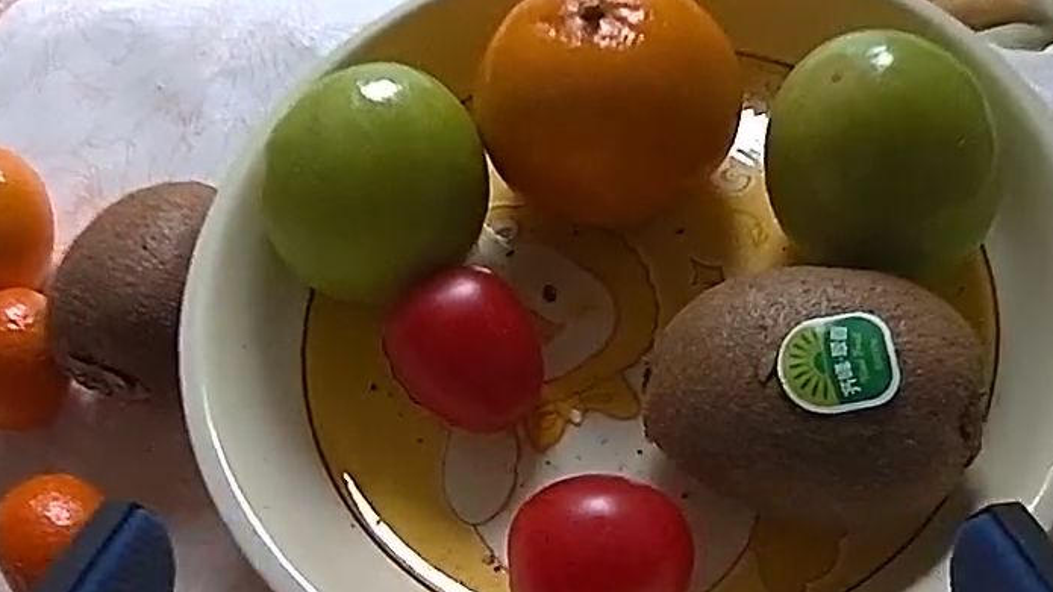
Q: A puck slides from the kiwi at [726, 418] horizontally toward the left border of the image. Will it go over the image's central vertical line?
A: yes
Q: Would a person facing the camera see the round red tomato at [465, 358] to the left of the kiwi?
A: no
